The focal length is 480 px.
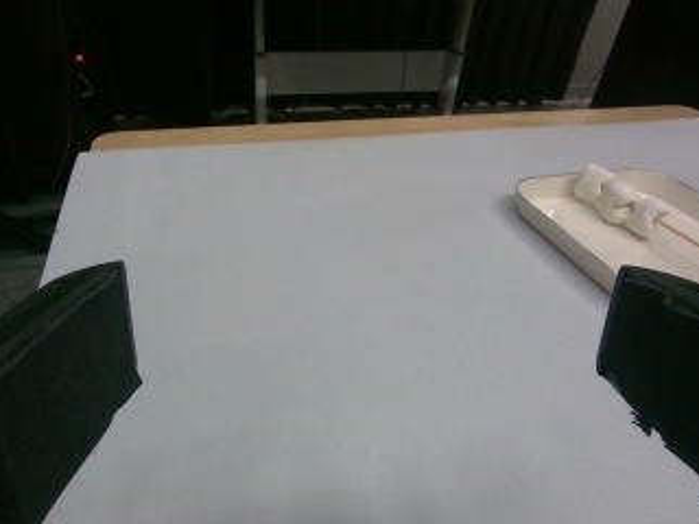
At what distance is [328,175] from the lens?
40.2 centimetres

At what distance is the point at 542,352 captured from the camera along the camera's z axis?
0.834ft

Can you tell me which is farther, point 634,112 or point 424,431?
point 634,112

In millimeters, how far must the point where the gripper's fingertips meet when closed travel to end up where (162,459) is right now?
129

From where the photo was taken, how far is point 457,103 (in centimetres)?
227.9

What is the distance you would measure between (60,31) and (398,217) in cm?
119.7

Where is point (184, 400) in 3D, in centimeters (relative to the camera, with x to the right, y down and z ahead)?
(-7.5, 6.3, 21.0)

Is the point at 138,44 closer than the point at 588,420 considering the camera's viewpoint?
No

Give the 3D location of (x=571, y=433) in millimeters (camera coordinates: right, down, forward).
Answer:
(98, 76, 216)

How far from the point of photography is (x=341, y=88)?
183.9cm

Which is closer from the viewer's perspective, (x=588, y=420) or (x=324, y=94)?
(x=588, y=420)

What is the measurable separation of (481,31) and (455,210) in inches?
79.63

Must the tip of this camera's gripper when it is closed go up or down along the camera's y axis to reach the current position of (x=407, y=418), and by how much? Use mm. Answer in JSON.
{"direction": "down", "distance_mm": 62}

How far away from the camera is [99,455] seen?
0.607ft

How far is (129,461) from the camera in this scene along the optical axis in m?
0.184

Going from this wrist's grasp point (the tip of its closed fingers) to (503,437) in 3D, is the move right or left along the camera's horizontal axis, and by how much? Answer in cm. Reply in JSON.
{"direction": "right", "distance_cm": 6.4}

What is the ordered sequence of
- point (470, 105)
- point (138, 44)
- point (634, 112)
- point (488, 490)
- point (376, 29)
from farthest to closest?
point (470, 105) > point (376, 29) > point (138, 44) > point (634, 112) > point (488, 490)

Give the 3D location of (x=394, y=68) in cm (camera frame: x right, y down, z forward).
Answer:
(16.9, -74.8, 184.2)

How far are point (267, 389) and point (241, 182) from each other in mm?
210

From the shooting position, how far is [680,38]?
1197mm

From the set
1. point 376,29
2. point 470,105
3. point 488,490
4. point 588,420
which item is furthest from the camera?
point 470,105

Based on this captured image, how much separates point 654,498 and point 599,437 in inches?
1.12

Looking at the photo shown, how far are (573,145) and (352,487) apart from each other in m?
0.441

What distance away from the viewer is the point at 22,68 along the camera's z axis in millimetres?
1119

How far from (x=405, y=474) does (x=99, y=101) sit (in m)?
1.924

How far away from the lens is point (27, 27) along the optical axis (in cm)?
107.5

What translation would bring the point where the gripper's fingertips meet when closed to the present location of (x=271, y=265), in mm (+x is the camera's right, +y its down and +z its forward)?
(-52, -6, 182)
